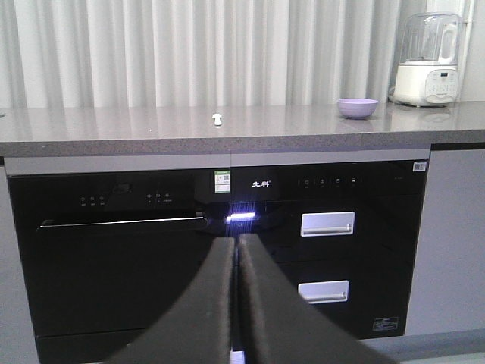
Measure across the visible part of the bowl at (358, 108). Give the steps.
Real span ≈ 11.3 cm
Endpoints: (339, 108), (375, 108)
Span in pixels = 375 - 339 = 36 px
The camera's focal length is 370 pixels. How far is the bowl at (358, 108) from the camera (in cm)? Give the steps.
Distance = focal length · real span / span in pixels = 370 · 11.3 / 36 = 116.1 cm
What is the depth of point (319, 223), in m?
1.121
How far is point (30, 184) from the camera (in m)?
0.977
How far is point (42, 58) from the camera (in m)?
1.512
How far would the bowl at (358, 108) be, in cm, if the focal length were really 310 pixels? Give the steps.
Distance = focal length · real span / span in pixels = 310 · 11.3 / 36 = 97.3 cm
